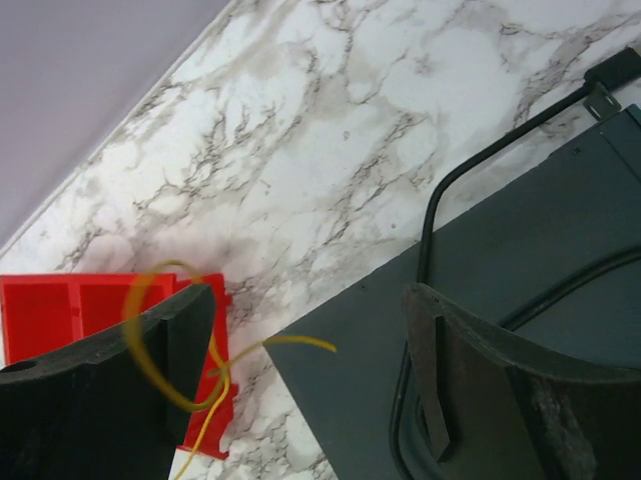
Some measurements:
please estimate depth for pixel (77, 268)
Measure in m.

0.475 m

Looking at this photo, is pixel (307, 330) or pixel (176, 270) farther from where the picture was taken?

pixel (176, 270)

Determine whether pixel (411, 266) is positioned at a distance of less than 0.1 m from the camera.

no

What is the distance between the camera and pixel (427, 105)? Measure in m.

0.299 m

Out of pixel (203, 425) and pixel (437, 245), which is closer in?

pixel (437, 245)

